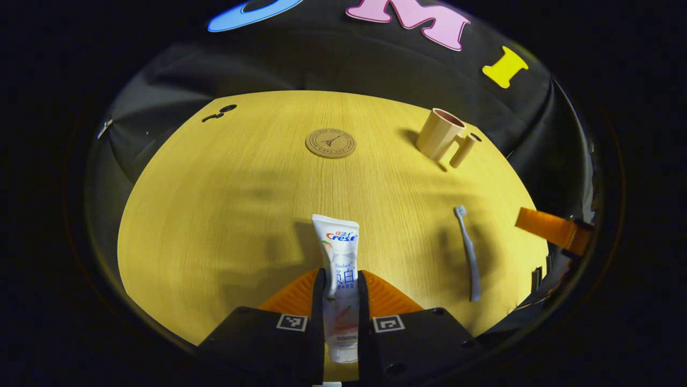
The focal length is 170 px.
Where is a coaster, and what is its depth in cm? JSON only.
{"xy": [330, 143], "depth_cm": 29.0}
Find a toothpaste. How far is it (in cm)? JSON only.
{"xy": [337, 231], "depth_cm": 15.0}
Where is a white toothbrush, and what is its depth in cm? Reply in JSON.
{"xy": [459, 210], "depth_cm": 24.1}
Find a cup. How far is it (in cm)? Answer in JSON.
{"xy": [444, 129], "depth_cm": 25.0}
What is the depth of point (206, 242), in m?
0.15
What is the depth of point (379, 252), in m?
0.19
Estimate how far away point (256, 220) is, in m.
0.19
